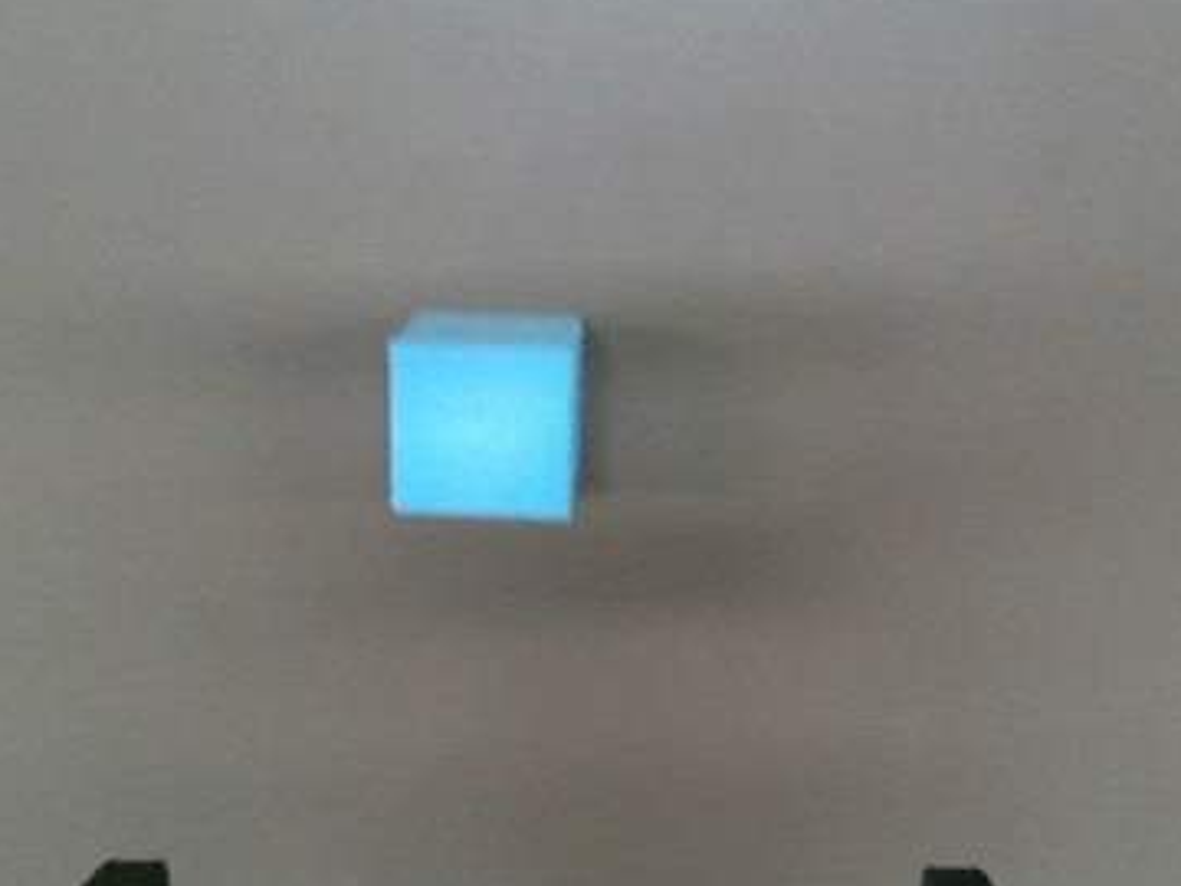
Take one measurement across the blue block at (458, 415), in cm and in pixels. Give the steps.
Physical span ~ 6.4 cm
Edges: (389, 413), (582, 420)
Span in the image = sqrt((582 - 389)**2 + (420 - 413)**2) = 193 px
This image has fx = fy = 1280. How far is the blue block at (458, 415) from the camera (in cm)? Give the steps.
Distance from the camera = focal length * physical span / span in the image = 1280 * 6.4 / 193 = 42.4 cm
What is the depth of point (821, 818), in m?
0.521
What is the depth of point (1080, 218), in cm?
45.4
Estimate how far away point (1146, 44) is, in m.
0.437
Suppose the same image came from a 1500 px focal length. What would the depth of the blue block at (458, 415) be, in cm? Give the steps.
Distance from the camera = focal length * physical span / span in the image = 1500 * 6.4 / 193 = 49.7 cm
